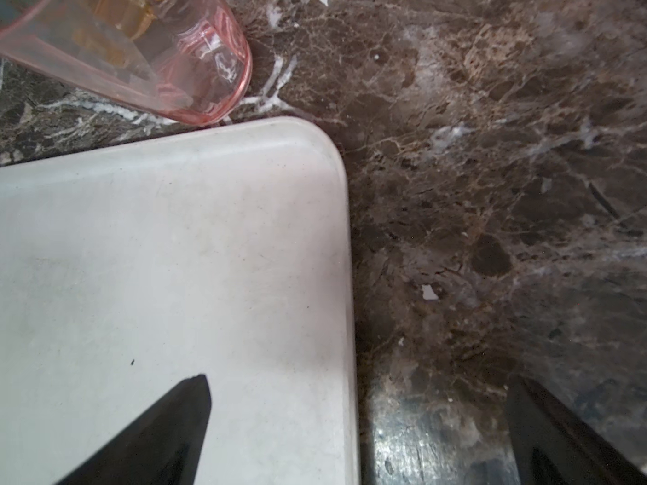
To line the gripper up with the short pink tumbler @ <106, 10>, it needs to move 3.3 inches to the left.
Looking through the wrist camera, the vertical separation between the gripper's forward line and the short pink tumbler @ <106, 10> is 3.9 inches up.
